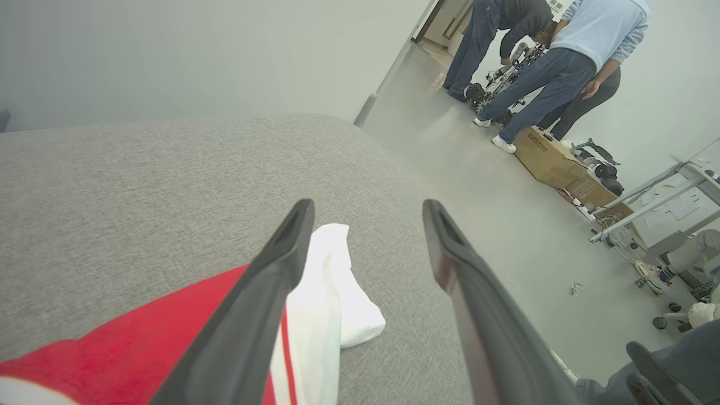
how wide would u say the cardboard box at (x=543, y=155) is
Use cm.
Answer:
32.6 centimetres
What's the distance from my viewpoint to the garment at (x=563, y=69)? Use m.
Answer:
1.971 metres
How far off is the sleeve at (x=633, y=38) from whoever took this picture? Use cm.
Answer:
176.5 centimetres
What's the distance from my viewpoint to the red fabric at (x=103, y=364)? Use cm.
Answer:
11.6 centimetres
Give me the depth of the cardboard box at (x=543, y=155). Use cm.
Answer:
229.0 centimetres
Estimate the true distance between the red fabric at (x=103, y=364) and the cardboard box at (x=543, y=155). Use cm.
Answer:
277.1 centimetres
